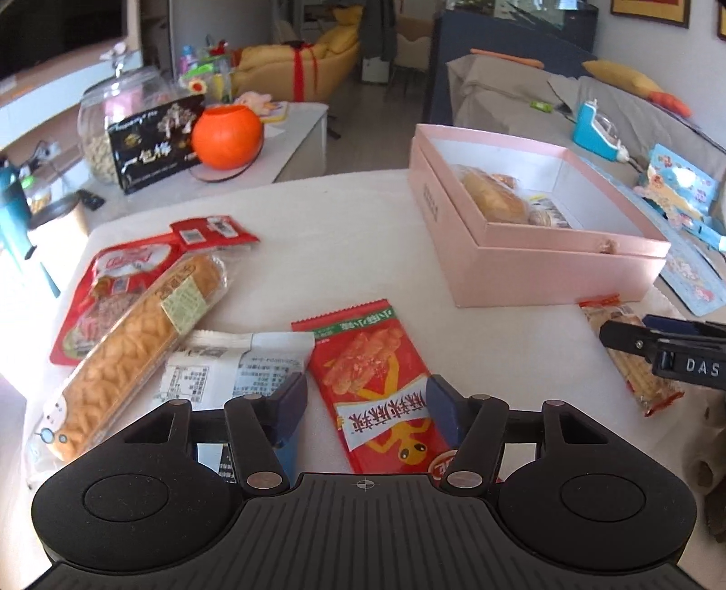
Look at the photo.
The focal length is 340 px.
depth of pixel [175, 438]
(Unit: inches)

2.7 inches.

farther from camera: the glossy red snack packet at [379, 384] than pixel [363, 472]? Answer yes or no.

Yes.

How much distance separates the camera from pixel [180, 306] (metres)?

0.171 metres.

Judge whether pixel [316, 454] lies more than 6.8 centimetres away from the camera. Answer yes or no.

Yes.

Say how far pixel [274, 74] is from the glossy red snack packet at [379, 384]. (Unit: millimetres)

1830 millimetres.

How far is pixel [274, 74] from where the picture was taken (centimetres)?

145.0 centimetres.

